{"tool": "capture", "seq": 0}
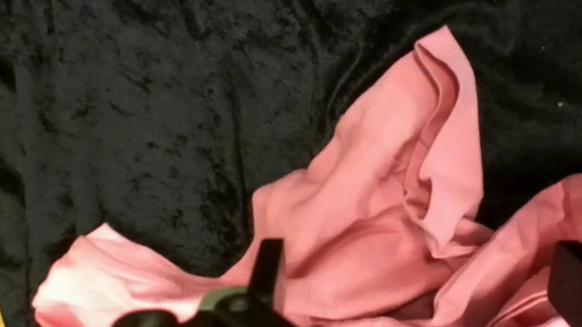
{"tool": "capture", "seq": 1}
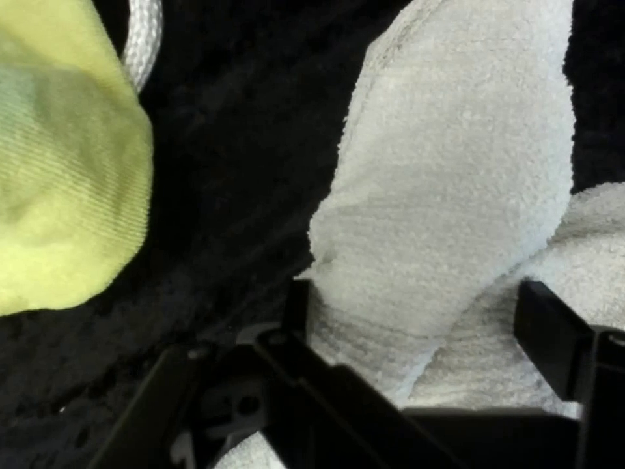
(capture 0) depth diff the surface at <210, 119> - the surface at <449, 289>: 4.1 centimeters
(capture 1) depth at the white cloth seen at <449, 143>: 15.8 centimeters
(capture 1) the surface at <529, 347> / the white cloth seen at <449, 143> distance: 7.1 centimeters
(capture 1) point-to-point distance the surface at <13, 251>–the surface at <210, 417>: 10.7 centimeters
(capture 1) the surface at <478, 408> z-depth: 14.5 centimeters
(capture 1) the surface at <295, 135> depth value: 22.2 centimeters
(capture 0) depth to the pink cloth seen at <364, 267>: 24.0 centimeters
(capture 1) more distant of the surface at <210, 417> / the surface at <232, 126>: the surface at <232, 126>
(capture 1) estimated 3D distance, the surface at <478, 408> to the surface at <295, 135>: 13.9 centimeters
